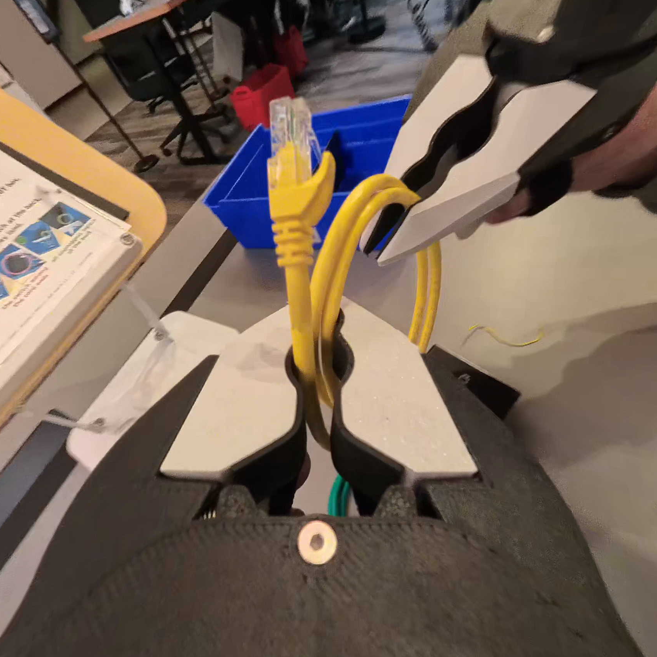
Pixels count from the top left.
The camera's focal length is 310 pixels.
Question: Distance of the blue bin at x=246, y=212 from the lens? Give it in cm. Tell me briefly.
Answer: Estimated at 44.1 centimetres.

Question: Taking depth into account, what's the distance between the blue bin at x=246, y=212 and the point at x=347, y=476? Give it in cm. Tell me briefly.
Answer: ~43.5 centimetres

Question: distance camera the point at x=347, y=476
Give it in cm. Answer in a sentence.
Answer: That's 7.4 centimetres.

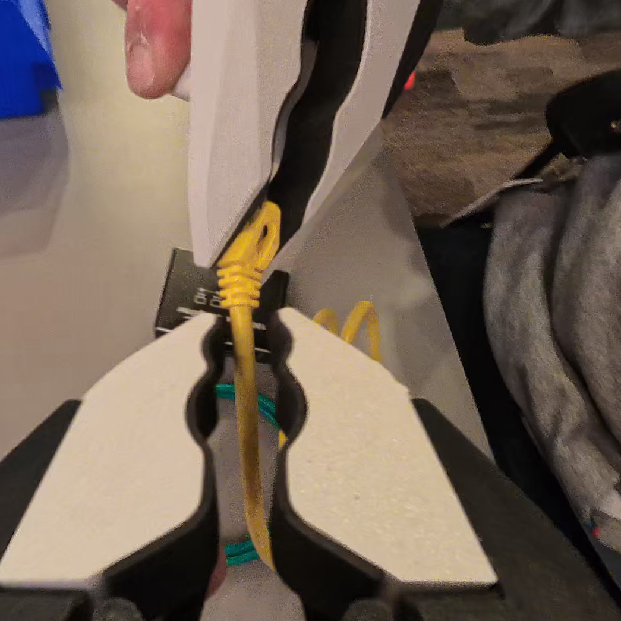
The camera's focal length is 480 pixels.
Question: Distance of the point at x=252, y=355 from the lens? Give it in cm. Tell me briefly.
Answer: Estimated at 12.8 centimetres.

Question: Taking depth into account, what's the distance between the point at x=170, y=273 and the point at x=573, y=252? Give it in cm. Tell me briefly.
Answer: ~28.3 centimetres

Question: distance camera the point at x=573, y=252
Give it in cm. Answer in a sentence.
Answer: That's 37.2 centimetres.

